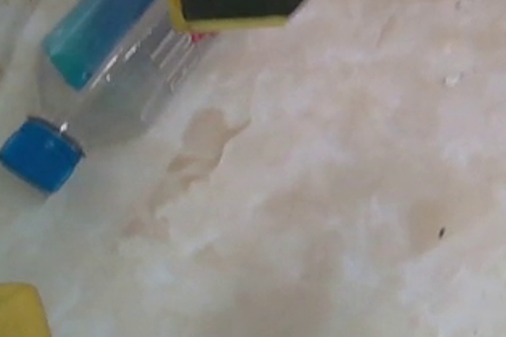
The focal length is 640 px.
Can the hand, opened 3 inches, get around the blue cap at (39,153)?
yes
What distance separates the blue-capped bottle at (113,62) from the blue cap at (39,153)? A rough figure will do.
2 inches
